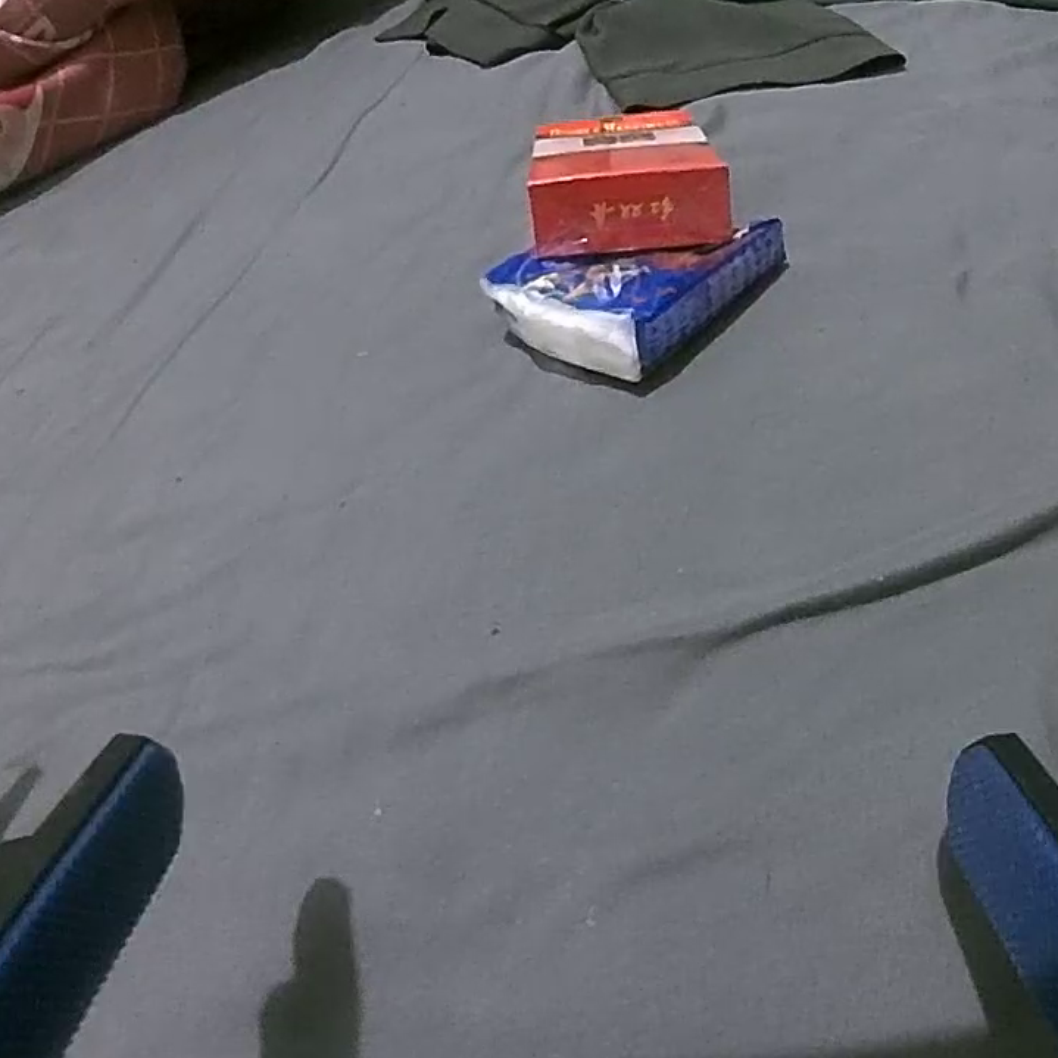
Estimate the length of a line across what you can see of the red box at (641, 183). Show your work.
Actual size ≈ 5.6 cm
Opposite edges: (526, 197), (728, 174)
Apparent size = sqrt((728 - 526)^2 + (197 - 174)^2) = 203 px
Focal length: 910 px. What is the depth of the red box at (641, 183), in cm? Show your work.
Distance = focal length * actual size / apparent size = 910 * 5.6 / 203 = 25.1 cm
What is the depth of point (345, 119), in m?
0.434
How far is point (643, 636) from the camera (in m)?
0.176
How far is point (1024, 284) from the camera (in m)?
0.238
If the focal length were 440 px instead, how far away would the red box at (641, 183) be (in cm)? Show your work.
Distance = focal length * actual size / apparent size = 440 * 5.6 / 203 = 12.1 cm
